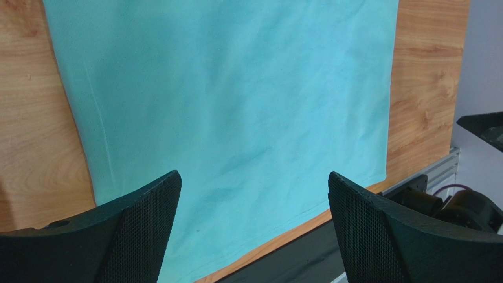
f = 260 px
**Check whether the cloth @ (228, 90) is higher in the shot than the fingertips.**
yes

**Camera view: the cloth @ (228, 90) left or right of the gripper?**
left

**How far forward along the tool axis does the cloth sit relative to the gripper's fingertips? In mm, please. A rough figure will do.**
131

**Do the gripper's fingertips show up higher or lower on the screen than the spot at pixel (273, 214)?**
higher

